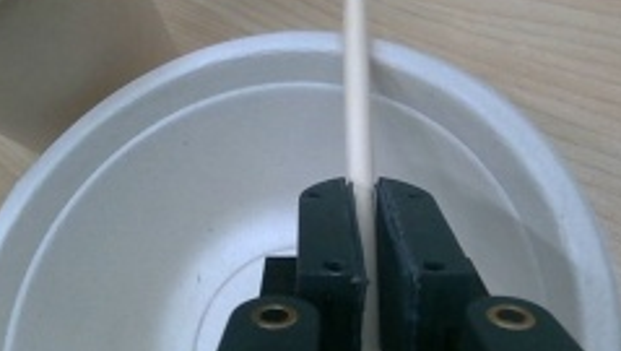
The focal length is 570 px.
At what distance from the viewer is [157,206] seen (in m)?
0.15

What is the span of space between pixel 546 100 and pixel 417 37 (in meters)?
0.05

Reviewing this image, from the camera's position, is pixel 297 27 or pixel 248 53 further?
pixel 297 27

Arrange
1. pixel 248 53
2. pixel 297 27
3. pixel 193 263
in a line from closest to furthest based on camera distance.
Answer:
pixel 248 53, pixel 193 263, pixel 297 27

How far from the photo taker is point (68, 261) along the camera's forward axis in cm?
14.2

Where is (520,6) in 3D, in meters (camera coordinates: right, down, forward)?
(0.067, -0.054, 0.181)

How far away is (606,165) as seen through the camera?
152 millimetres

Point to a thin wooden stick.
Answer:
[357,61]

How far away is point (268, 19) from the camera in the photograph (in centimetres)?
20.6

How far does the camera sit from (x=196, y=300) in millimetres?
160

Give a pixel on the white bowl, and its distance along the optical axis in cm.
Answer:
(154, 269), 15.7 cm

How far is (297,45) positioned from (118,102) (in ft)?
0.15

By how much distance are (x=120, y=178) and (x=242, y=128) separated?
3.4 centimetres

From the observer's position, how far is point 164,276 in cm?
15.9

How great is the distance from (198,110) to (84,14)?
0.04 m

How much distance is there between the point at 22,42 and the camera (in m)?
0.12

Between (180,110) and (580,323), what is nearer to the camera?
(580,323)

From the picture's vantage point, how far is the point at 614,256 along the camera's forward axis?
142 mm

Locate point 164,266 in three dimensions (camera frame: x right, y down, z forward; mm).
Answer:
(-41, 26, 159)
